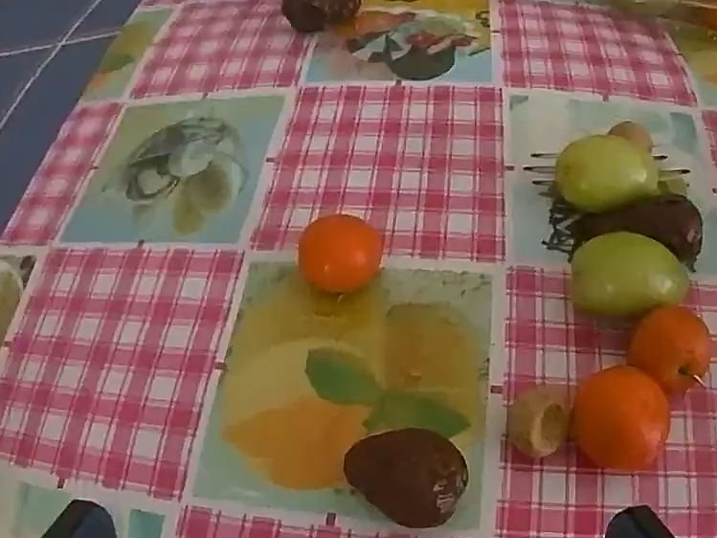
If one sentence says the wrinkled dark avocado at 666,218 is not left of centre and another says the wrinkled dark avocado is not right of centre, which sentence is wrong, the first or the second?
A: the second
B: the first
A
If this image were mirrored left-to-right, would the wrinkled dark avocado then be to the left or right of the small round orange fruit at 342,249?
A: right
B: left
B
In a top-to-bottom list of what's in the photo, would the small dark brown fruit at 411,473 be placed ahead of the small round orange fruit at 342,249?
A: yes
B: no
B
